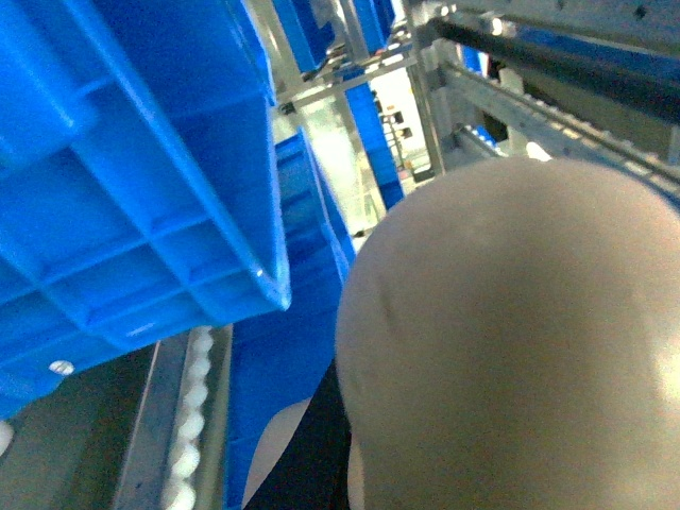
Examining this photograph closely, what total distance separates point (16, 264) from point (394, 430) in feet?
0.510

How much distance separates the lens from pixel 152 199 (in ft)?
0.499

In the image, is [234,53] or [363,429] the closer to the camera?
[363,429]

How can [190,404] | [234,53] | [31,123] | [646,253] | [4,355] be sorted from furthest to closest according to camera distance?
1. [234,53]
2. [190,404]
3. [4,355]
4. [31,123]
5. [646,253]

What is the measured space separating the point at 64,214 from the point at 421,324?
14.9cm

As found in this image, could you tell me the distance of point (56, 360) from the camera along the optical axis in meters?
0.196

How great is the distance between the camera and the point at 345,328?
0.071m

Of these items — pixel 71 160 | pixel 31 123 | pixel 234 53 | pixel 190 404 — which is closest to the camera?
pixel 31 123

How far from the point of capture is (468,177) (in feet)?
0.222

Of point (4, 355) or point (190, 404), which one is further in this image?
point (190, 404)

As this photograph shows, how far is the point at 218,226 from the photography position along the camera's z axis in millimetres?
165

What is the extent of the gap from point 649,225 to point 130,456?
34.5 centimetres

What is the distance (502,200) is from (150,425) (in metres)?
0.361

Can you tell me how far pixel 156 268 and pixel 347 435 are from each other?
0.430 feet

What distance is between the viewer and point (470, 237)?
6.1 cm

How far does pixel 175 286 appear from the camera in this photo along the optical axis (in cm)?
18.0

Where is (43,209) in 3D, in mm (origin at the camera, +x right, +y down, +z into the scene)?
(-110, -20, 152)

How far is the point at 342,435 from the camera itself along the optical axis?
73 mm

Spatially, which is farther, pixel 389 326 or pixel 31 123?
pixel 31 123

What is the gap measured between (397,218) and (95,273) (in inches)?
5.98

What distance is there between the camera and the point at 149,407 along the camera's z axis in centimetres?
34.5

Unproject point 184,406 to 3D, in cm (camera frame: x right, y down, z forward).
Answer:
(-15.3, 13.1, 39.2)

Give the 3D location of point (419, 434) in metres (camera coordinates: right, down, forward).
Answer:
(0.010, 0.024, 0.061)
